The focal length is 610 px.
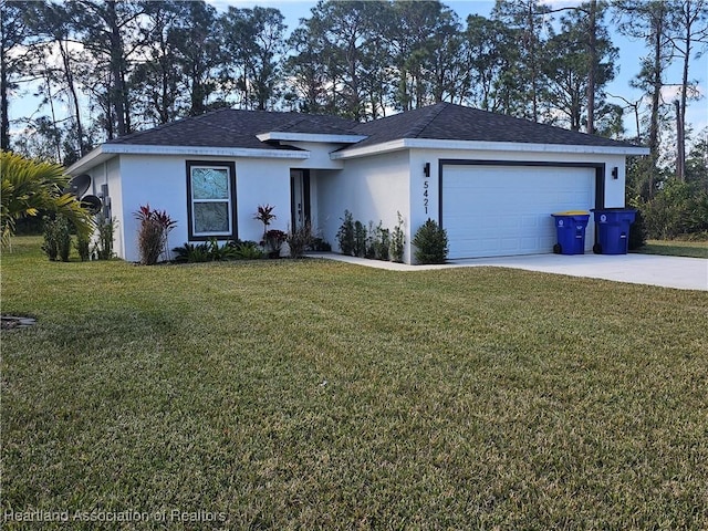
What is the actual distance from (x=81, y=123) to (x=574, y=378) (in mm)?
34403

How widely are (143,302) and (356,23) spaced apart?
2817cm

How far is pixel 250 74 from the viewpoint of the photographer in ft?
109

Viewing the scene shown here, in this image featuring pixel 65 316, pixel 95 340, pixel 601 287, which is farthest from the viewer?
pixel 601 287

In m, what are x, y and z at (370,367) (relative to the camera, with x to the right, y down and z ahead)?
(0.12, 0.77, 4.58)

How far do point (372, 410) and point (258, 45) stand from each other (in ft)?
108

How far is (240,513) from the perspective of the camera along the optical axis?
8.55 ft

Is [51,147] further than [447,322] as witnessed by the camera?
Yes

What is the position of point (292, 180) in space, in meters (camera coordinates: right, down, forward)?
(-1.60, -2.20, 15.90)

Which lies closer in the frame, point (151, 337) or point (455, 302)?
point (151, 337)

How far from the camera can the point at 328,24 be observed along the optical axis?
32.6m

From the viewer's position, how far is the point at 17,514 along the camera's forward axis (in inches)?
103

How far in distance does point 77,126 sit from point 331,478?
113 ft

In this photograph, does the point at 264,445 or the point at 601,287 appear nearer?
the point at 264,445

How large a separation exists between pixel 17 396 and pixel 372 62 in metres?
30.6

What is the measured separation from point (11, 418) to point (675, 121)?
30.2 meters

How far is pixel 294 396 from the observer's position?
396cm

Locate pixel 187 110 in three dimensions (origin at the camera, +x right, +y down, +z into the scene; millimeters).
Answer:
(-8701, -8123, 31938)

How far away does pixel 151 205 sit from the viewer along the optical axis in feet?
41.5

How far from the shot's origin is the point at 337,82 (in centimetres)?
3316

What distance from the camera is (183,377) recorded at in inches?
171

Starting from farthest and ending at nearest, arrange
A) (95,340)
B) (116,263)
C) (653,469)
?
1. (116,263)
2. (95,340)
3. (653,469)

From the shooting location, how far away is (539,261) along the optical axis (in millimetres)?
11953
